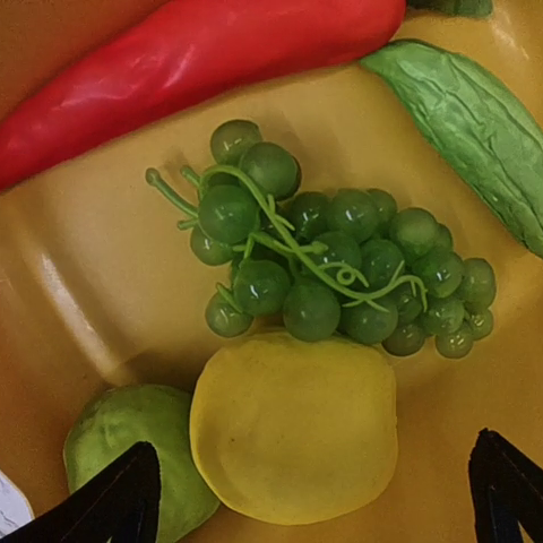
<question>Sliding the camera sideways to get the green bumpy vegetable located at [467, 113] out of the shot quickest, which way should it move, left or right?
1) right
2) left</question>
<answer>2) left</answer>
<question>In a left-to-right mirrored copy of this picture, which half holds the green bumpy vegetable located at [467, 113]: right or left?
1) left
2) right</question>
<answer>1) left</answer>
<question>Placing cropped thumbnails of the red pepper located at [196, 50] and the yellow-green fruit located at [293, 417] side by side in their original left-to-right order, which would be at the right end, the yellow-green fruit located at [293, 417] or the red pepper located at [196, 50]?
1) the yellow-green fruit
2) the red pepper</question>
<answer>1) the yellow-green fruit</answer>
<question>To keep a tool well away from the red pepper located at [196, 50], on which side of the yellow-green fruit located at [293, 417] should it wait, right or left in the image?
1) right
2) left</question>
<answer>1) right</answer>
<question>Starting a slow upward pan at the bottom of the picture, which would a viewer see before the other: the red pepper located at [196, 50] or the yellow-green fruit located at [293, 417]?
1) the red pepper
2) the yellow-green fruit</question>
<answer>2) the yellow-green fruit</answer>
